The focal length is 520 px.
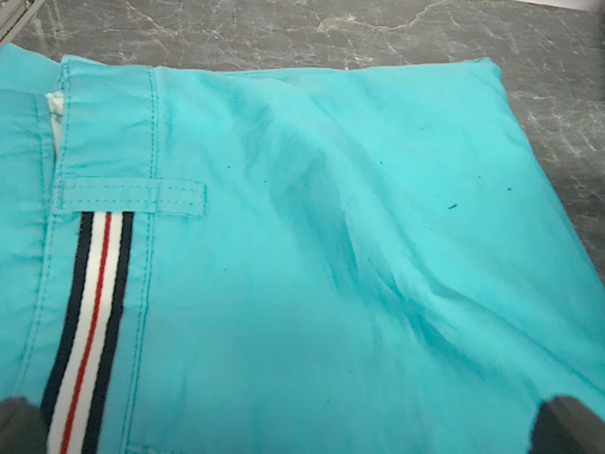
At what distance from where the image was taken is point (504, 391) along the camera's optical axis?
19.6cm

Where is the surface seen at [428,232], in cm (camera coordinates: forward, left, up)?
(22.9, -5.4, 0.0)

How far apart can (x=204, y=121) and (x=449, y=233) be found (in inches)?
4.80

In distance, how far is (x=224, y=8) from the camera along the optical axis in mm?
352

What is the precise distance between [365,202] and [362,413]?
0.077m

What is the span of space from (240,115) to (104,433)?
13.8 cm

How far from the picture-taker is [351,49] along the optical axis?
1.115 ft

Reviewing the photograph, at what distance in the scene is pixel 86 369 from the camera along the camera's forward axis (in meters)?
0.182

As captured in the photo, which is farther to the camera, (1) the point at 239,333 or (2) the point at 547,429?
(1) the point at 239,333

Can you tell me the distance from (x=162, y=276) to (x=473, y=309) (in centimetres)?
12.0

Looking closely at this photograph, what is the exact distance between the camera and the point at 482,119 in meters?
0.275

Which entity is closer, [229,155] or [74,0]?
[229,155]

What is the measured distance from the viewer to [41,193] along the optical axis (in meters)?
0.209

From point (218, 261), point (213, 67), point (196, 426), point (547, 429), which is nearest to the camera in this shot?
point (547, 429)

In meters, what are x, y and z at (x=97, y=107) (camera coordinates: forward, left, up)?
(0.229, 0.095, 0.052)

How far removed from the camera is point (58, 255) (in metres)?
0.198

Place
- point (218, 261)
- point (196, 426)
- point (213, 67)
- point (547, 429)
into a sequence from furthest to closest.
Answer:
point (213, 67)
point (218, 261)
point (196, 426)
point (547, 429)

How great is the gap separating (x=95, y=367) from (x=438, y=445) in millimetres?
117

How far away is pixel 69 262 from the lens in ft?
0.649

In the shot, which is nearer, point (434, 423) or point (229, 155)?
point (434, 423)

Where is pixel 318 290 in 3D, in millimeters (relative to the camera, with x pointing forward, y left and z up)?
(212, -6, -22)

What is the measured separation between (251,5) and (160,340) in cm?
25.4

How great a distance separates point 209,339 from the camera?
0.640ft
